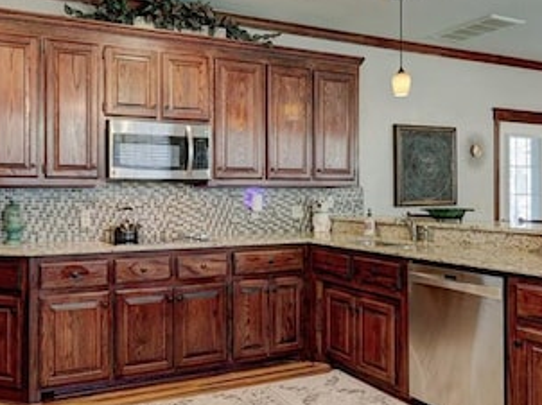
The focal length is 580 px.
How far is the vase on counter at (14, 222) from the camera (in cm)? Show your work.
Edges: (11, 199), (13, 244)
Real size ≈ 31.7 cm
Size in pixels = sqrt((13 - 11)^2 + (244 - 199)^2) = 45 px
Depth = focal length * real size / size in pixels = 580 * 31.7 / 45 = 408.6 cm
